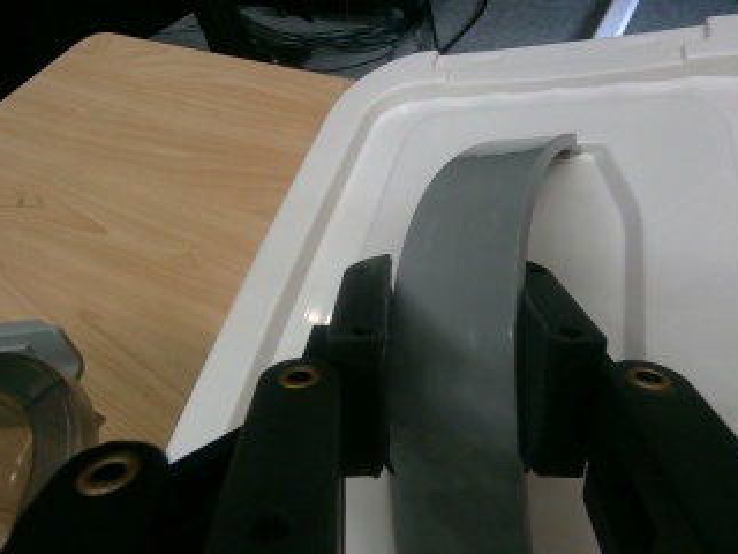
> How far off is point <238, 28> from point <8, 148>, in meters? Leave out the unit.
1.145
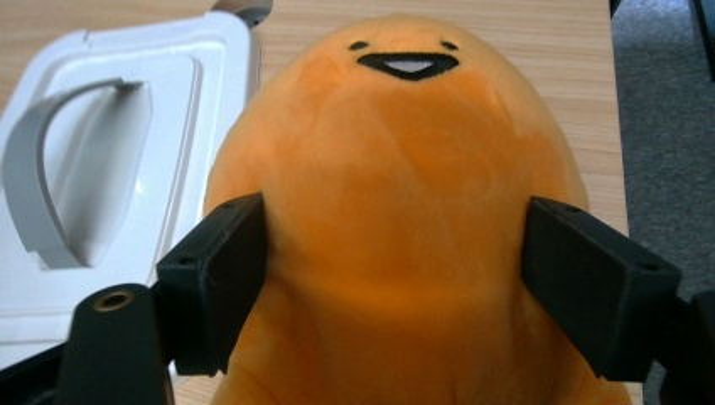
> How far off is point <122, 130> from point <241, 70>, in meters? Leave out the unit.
0.082
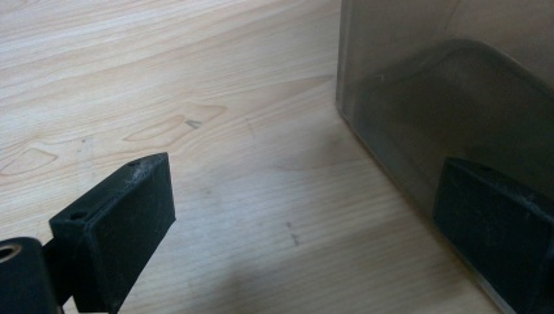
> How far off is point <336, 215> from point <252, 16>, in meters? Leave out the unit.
0.165
